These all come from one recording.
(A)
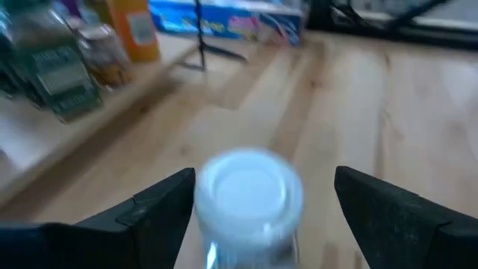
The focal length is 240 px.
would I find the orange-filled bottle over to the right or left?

Left.

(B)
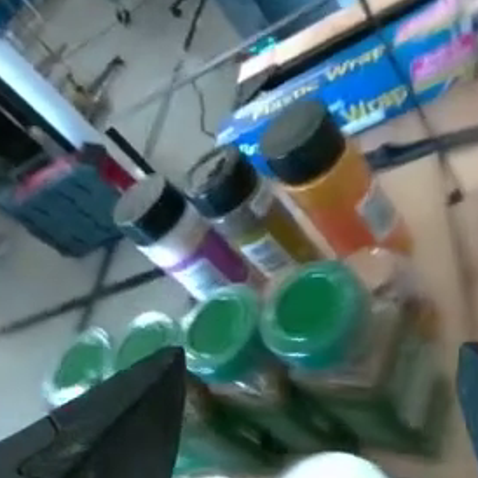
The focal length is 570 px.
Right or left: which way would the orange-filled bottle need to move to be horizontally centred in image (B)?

Left.

